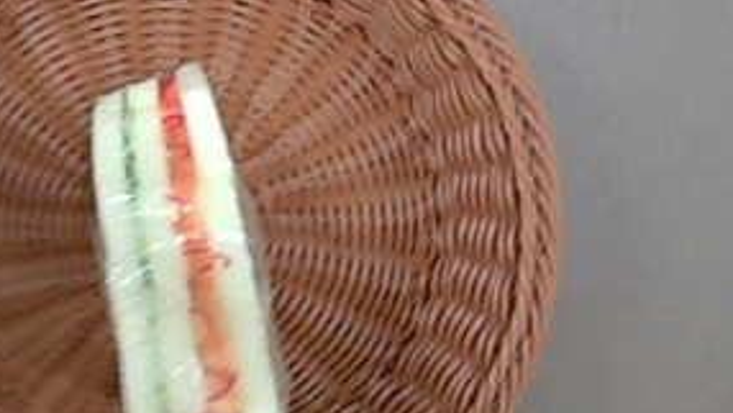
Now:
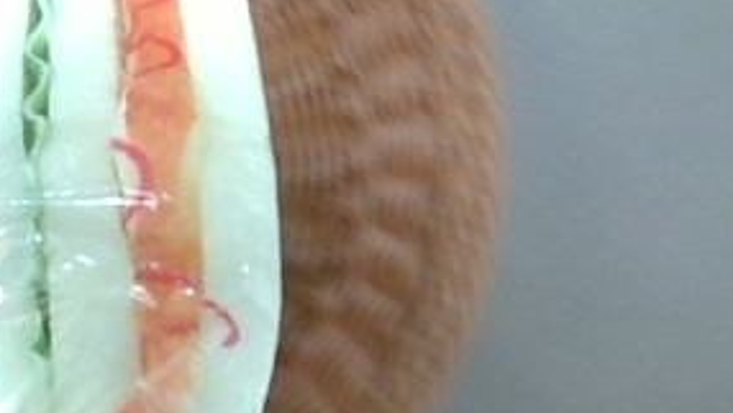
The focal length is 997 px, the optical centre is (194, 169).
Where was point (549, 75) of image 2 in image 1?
[585, 122]
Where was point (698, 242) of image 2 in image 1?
[720, 247]
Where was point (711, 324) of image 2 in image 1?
out of view
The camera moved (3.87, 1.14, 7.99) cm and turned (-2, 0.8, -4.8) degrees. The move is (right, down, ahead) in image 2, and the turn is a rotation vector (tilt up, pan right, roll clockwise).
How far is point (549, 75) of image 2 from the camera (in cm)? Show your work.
In image 1: (585, 122)
Lens distortion: small
Without the rotation = (585, 122) rotated by (2, -0.8, 4.8) degrees = (574, 120)
Disparity in y = 120 - 75 = 45 px
Pixels from centre = 120 - 169 = -49 px
Depth = (focal length · move down - pixels from centre · move ahead) / disparity = (997 · 1.14 - (-49) · 7.99) / 45 = (1136.58 - (-391.51)) / 45 = 1528.09 / 45 = 34.0 cm
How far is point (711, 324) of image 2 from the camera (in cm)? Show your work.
In image 1: out of view, so can't triangulate
Estimated depth ≈ 35.6 cm
